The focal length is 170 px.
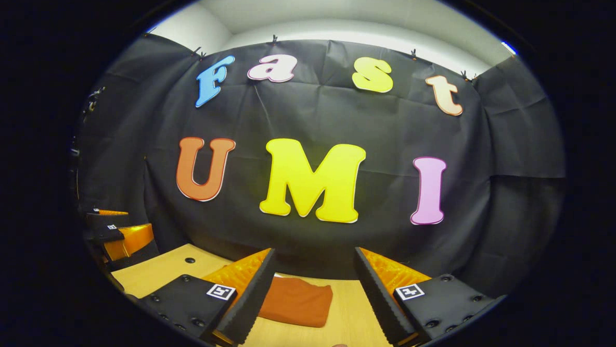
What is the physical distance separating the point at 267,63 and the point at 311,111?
30.3cm

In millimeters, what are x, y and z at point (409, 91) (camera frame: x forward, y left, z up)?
(440, -350, 329)

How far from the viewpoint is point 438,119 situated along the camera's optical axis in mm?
426

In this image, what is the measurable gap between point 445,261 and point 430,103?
0.69m

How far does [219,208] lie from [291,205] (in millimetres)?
234

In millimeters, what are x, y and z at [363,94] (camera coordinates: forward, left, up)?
(447, -171, 284)

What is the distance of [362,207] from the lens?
1.433 ft

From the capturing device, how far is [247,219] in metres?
0.46

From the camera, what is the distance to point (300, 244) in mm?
446

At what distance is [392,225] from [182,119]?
85.5 cm

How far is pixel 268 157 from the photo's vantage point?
46.4 cm

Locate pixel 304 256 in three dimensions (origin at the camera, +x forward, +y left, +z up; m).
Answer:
(0.446, 0.015, -0.282)

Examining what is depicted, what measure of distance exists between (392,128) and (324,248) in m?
0.45

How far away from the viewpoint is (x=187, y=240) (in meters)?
0.47

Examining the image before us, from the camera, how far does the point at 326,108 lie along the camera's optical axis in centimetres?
45.1

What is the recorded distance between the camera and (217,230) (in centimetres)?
46.4

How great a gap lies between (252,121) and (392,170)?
17.54 inches

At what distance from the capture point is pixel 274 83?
462 millimetres
